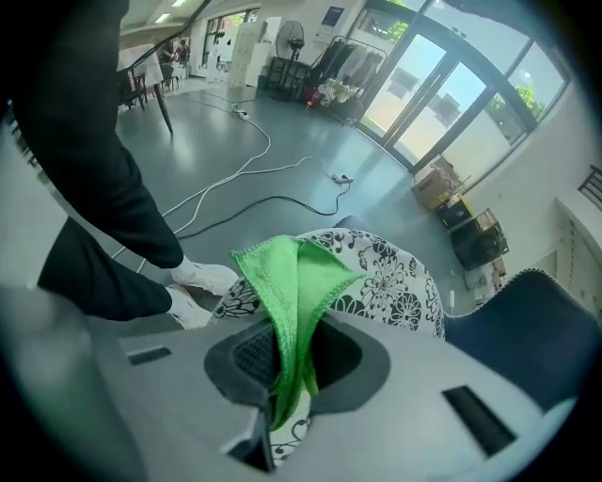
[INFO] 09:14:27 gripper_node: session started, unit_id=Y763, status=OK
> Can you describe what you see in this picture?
I see a green cloth at my gripper above a chair seat with a black and white floral pattern, with a person in dark trousers and white shoes standing to the left, cables across the floor, and glass doors and a clothes rack in the background.
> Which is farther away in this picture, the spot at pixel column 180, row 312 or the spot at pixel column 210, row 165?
The spot at pixel column 210, row 165
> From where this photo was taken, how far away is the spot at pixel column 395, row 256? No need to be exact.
209 mm
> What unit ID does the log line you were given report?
The log line reports the unit ID Y763.
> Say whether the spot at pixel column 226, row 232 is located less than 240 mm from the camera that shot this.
No
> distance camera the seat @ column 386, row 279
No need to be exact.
196 mm
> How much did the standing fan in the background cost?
I can't tell what the fan cost from a photo.
